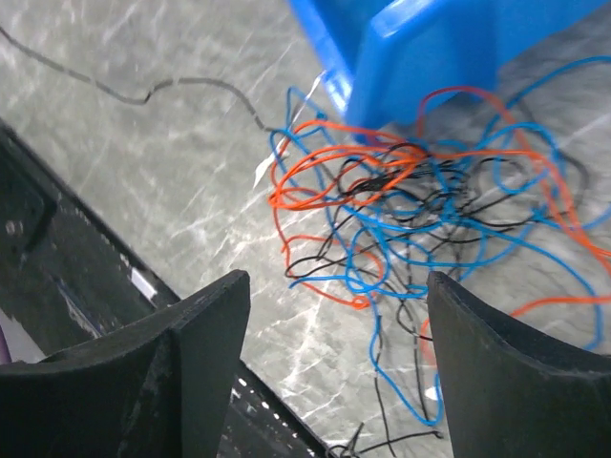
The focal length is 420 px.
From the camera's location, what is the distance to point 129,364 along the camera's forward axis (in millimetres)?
73

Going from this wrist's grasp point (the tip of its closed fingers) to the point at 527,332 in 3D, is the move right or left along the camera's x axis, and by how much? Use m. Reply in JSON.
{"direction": "right", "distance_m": 0.036}

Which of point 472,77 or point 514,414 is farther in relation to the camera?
point 472,77

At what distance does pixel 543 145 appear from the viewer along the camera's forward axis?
8.11 inches

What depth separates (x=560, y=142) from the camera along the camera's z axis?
0.202 metres

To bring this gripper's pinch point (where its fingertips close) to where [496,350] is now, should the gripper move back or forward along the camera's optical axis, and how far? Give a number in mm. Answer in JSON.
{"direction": "back", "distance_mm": 76}

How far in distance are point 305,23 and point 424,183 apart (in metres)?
0.107

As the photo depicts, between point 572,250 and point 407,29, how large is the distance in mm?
146

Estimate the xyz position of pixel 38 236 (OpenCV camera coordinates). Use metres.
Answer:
(-0.230, 0.006, 0.385)

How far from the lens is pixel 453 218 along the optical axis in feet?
0.743

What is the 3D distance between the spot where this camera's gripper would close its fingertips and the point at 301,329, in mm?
130

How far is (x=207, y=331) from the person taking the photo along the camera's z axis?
0.108m

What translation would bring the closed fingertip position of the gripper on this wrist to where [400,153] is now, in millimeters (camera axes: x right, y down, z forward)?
(38, -58, 63)

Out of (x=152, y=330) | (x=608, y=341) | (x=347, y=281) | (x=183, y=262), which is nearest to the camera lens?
(x=152, y=330)

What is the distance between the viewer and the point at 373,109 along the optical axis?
6.89 inches

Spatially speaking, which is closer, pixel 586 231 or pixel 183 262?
pixel 586 231

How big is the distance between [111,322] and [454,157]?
289 mm

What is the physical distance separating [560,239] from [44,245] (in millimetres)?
402

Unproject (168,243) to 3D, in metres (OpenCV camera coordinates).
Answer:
(-0.101, 0.011, 0.323)

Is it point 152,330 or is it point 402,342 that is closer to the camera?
point 152,330

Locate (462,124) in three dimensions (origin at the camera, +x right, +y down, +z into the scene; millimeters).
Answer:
(89, -59, 226)

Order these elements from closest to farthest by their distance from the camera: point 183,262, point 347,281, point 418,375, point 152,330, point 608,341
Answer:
1. point 152,330
2. point 608,341
3. point 418,375
4. point 347,281
5. point 183,262

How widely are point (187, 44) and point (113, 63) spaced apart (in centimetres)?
7.8

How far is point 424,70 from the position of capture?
167mm

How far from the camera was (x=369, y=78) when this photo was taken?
0.152 meters

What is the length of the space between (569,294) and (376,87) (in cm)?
14.6

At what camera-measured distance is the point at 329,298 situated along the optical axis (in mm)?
261
